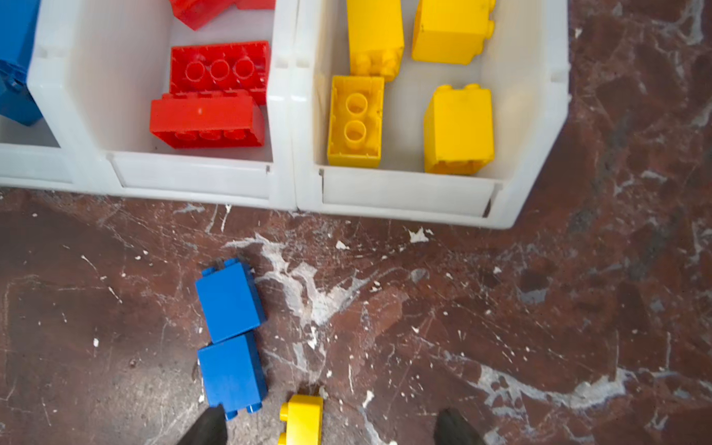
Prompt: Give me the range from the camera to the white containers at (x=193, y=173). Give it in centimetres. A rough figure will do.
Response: 19cm.

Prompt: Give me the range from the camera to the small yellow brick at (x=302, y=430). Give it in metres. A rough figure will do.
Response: 0.20m.

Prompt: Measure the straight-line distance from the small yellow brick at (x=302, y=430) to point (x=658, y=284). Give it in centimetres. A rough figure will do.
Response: 23cm.

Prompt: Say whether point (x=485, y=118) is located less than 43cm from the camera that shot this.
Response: Yes.

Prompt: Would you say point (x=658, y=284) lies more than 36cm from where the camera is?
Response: No.

